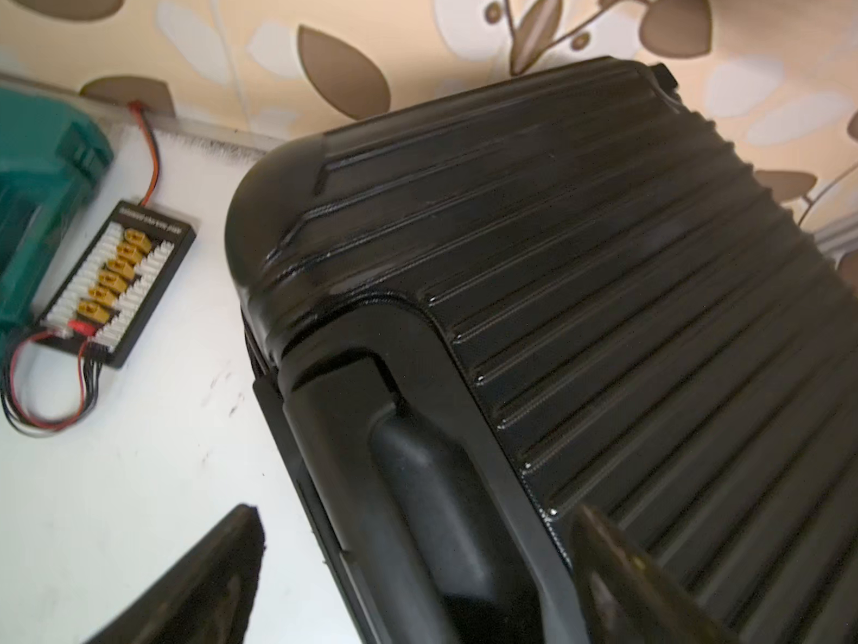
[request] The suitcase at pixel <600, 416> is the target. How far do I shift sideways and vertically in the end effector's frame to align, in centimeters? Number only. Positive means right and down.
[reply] (8.4, 2.4)
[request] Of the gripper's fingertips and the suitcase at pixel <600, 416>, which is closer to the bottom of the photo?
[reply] the gripper's fingertips
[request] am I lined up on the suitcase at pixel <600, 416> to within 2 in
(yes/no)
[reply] no
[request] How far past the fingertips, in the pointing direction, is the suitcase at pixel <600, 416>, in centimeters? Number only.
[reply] 6.5
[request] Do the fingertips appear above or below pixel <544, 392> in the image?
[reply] below
